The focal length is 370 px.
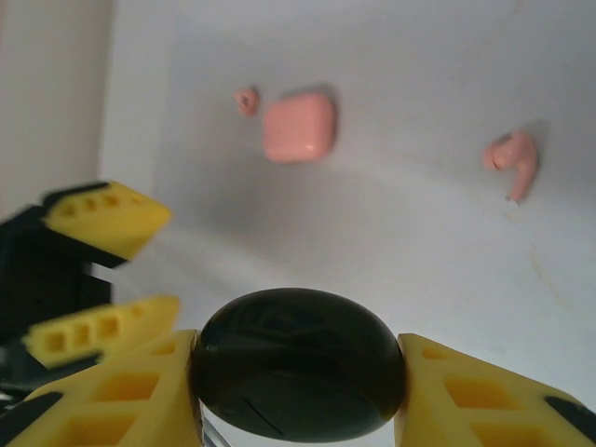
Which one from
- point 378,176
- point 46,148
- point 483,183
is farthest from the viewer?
point 46,148

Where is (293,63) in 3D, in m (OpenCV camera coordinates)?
(-0.001, -0.119, 0.274)

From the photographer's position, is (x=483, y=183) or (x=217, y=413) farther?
(x=483, y=183)

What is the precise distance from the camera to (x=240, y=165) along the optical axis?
317 mm

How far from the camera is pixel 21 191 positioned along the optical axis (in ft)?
1.84

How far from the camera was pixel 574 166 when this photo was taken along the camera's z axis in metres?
0.16

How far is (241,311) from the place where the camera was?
0.249 feet

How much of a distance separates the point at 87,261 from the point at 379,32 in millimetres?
225

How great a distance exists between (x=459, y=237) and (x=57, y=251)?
0.730 ft

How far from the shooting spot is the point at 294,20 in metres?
0.27

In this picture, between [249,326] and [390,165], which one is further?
[390,165]

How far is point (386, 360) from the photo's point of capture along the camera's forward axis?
7.4 cm

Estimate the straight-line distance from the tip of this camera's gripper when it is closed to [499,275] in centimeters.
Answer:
12.8

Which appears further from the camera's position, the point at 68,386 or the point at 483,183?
the point at 483,183

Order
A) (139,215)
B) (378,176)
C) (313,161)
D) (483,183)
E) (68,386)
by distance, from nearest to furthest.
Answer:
(68,386), (483,183), (139,215), (378,176), (313,161)

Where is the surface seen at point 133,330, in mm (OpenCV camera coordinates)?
(-78, 52, 175)

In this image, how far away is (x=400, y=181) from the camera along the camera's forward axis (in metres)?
0.21

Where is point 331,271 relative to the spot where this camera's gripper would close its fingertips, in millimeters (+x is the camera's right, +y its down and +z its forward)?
(23, -1, 154)

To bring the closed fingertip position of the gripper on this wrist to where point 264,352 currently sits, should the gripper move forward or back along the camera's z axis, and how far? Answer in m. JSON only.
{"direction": "back", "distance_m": 0.023}

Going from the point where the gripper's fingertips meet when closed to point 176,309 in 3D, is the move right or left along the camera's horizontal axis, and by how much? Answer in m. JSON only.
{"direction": "left", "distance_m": 0.064}

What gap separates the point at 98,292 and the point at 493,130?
0.24 meters

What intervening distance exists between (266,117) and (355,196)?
91 mm

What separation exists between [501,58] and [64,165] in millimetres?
633

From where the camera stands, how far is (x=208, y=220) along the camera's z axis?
353mm

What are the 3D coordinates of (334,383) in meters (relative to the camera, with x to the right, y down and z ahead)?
(0.008, 0.032, 0.071)

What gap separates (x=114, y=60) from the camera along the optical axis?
0.53 meters

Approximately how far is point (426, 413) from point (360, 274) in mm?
167
